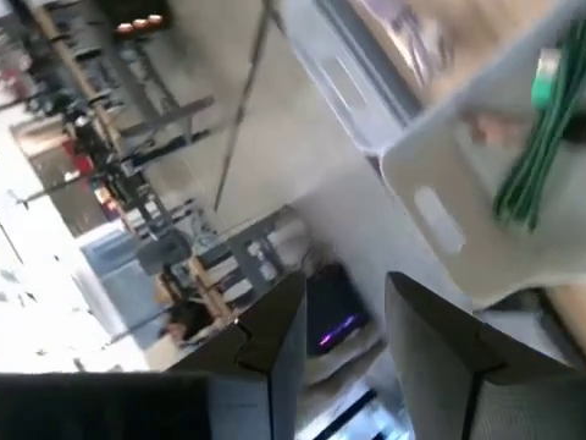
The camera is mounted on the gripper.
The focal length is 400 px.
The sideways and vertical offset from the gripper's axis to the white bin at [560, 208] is 172 mm to the right and 35 mm down.
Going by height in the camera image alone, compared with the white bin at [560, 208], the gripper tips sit lower.
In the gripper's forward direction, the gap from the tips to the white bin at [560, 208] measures 188 mm.
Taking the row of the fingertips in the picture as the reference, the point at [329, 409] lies below it.
